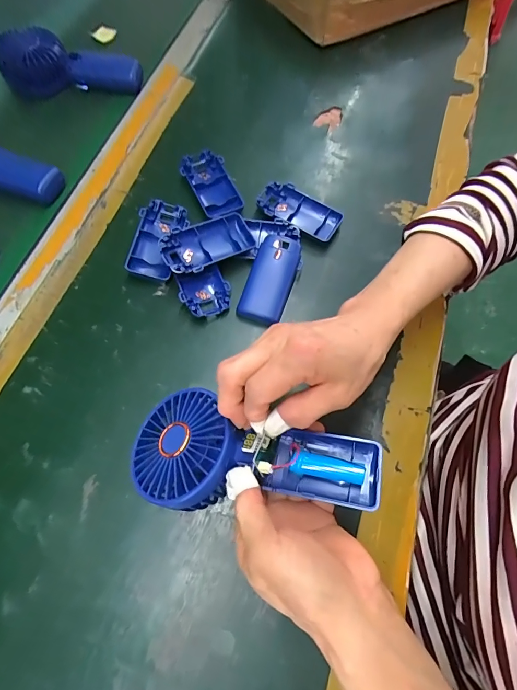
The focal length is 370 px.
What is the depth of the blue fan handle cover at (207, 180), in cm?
42.3
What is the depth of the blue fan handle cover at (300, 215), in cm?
41.0
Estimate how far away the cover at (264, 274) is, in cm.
37.5
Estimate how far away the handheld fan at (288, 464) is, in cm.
25.9
